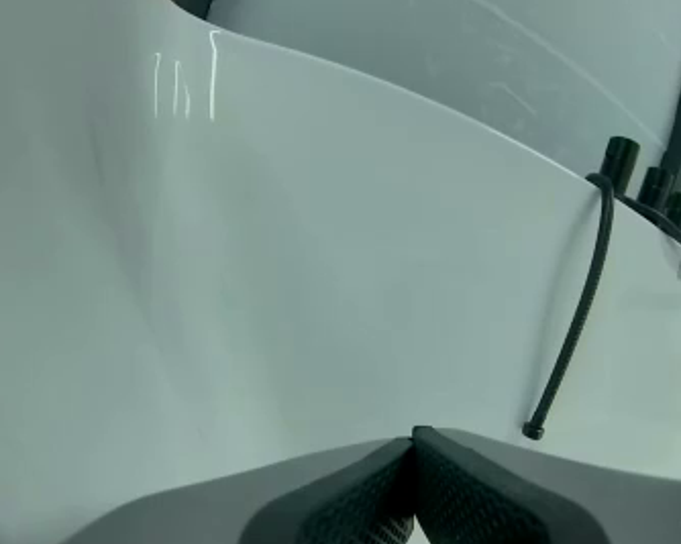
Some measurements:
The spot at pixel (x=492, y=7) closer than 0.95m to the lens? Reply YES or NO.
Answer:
YES
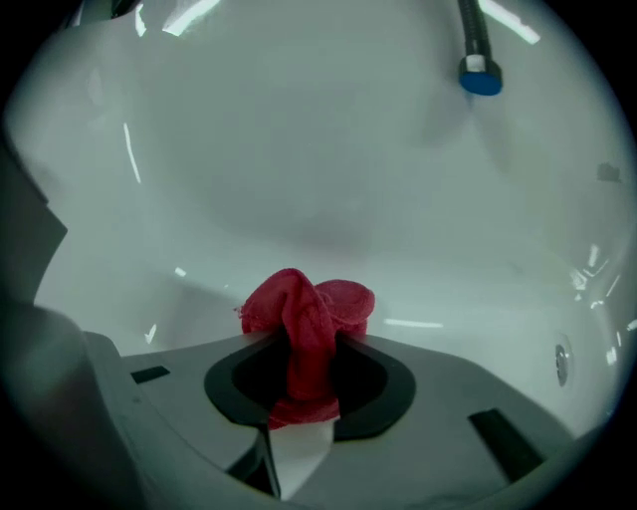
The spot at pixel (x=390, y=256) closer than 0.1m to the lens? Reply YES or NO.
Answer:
NO
